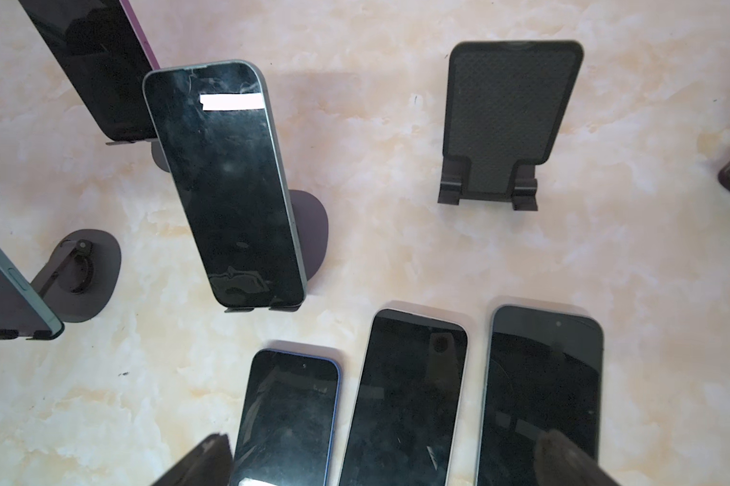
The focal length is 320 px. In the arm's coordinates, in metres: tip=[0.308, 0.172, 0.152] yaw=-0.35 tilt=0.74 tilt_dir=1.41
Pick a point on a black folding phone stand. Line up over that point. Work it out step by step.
Black folding phone stand: pixel (509, 79)
Where the gripper would land: (411, 398)
Offset right in the image ≈ 0.065 m
Offset up in the image ≈ 0.162 m
Image right, in the arm's axes = (cos(yaw), sin(yaw)) = (cos(-0.35), sin(-0.35)) = (0.939, -0.343)
Image up, in the arm's axes = (-sin(yaw), cos(yaw)) = (0.343, 0.939)
Move = offset right × image right + offset up × image up = 0.065 × (0.939, -0.343) + 0.162 × (0.343, 0.939) = (0.117, 0.130) m
New position = tip + move = (0.308, 0.172) + (0.117, 0.130) = (0.425, 0.302) m
Length of the move = √(0.117² + 0.130²) = 0.175 m
Lined up already (within 0.02 m)? 0.175 ≥ 0.02, so no
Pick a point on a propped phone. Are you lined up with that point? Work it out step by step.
Propped phone: pixel (206, 101)
Where the gripper would land: (411, 398)
Offset right in the image ≈ -0.102 m
Offset up in the image ≈ 0.158 m
Image right, in the arm's axes = (cos(yaw), sin(yaw)) = (cos(-0.35), sin(-0.35)) = (0.939, -0.343)
Image up, in the arm's axes = (-sin(yaw), cos(yaw)) = (0.343, 0.939)
Move = offset right × image right + offset up × image up = -0.102 × (0.939, -0.343) + 0.158 × (0.343, 0.939) = (-0.042, 0.183) m
New position = tip + move = (0.308, 0.172) + (-0.042, 0.183) = (0.266, 0.355) m
Length of the move = √((-0.042)² + 0.183²) = 0.188 m
Lined up (within 0.02 m)? 0.188 ≥ 0.02, so no
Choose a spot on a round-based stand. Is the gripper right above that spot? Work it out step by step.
Round-based stand: pixel (79, 294)
Where the gripper would land: (411, 398)
Offset right in the image ≈ -0.299 m
Offset up in the image ≈ 0.080 m
Image right, in the arm's axes = (cos(yaw), sin(yaw)) = (cos(-0.35), sin(-0.35)) = (0.939, -0.343)
Image up, in the arm's axes = (-sin(yaw), cos(yaw)) = (0.343, 0.939)
Move = offset right × image right + offset up × image up = -0.299 × (0.939, -0.343) + 0.080 × (0.343, 0.939) = (-0.253, 0.178) m
New position = tip + move = (0.308, 0.172) + (-0.253, 0.178) = (0.055, 0.350) m
Length of the move = √((-0.253)² + 0.178²) = 0.309 m
Lined up (within 0.02 m)? 0.309 ≥ 0.02, so no
